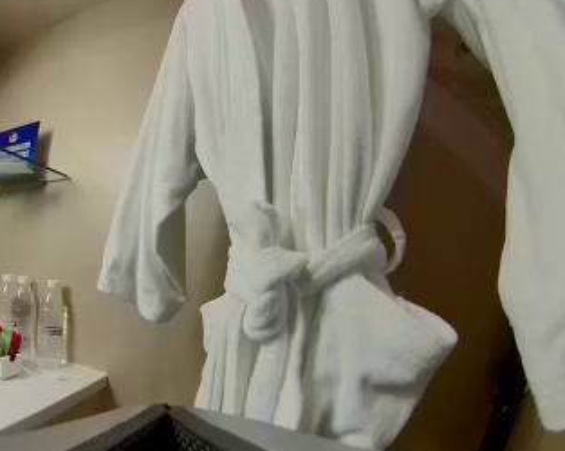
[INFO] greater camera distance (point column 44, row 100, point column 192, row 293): point column 44, row 100
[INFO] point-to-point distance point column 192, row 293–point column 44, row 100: 77.8 cm
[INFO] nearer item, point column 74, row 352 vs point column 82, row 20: point column 74, row 352
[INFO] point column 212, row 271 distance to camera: 51.7 cm
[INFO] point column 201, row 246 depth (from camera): 52.6 cm
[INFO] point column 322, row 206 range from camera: 23.4 cm
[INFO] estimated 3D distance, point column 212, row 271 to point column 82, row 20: 97.6 cm
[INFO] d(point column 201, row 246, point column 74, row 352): 41.5 cm
